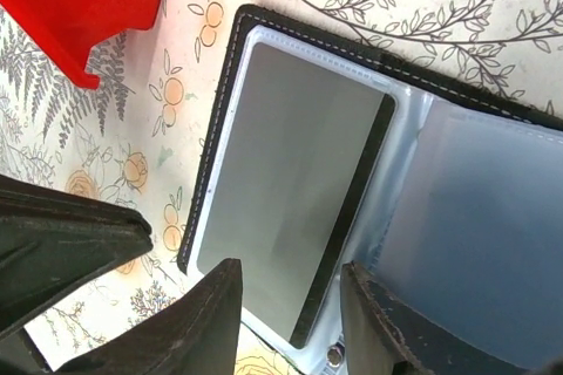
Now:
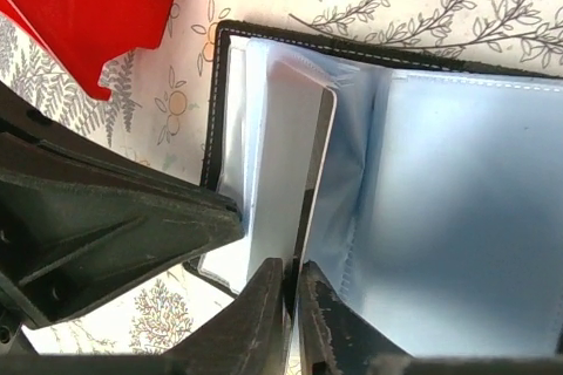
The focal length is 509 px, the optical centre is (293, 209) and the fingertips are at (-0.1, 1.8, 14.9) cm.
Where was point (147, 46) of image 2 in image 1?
[138, 27]
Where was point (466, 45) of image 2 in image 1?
[506, 42]
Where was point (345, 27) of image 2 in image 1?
[362, 14]
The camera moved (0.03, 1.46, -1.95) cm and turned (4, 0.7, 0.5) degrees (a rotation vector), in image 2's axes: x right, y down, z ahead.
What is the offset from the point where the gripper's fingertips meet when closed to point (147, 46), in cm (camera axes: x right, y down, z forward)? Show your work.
Match in image 1: (138, 27)
Lens distortion: small
Without the rotation = (138, 27) rotated by (-4, -0.7, -0.5) degrees = (133, 67)
Disparity in y = 67 − 46 = 21 px
Pixels from centre = 67 − 209 = -142 px
Depth = (focal length × move down − pixels from centre × move ahead) / disparity = (509 × 1.46 − (-142) × (-1.95)) / 21 = (743.14 − 276.9) / 21 = 466.24 / 21 = 22.2 cm
Right of the camera = (x − centre x) × depth / focal length = (147 − 293) × 22.2 / 509 = -6.4 cm
Down from the camera = (y − centre y) × depth / focal length = (46 − 209) × 22.2 / 509 = -7.1 cm
From the fingertips = (right, down, depth) − fingertips = (-6.4, -7.1, 22.2) − (-0.1, 1.8, 14.9) = (-6.3, -8.9, 7.3) cm
Would the fingertips close on that exact spot? no
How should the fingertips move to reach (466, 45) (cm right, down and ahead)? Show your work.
Match in image 1: (506, 42)
Lens distortion: small
Without the rotation = (506, 42) rotated by (-4, -0.7, -0.5) degrees = (493, 79)
Disparity in y = 79 − 45 = 34 px
Pixels from centre = 79 − 209 = -130 px
Depth = (focal length × move down − pixels from centre × move ahead) / disparity = (509 × 1.46 − (-130) × (-1.95)) / 34 = (743.14 − 253.5) / 34 = 489.64 / 34 = 14.4 cm
Right of the camera = (x − centre x) × depth / focal length = (466 − 293) × 14.4 / 509 = 4.9 cm
Down from the camera = (y − centre y) × depth / focal length = (45 − 209) × 14.4 / 509 = -4.6 cm
From the fingertips = (right, down, depth) − fingertips = (4.9, -4.6, 14.4) − (-0.1, 1.8, 14.9) = (5.0, -6.4, -0.5) cm
Would the fingertips close on that exact spot? no
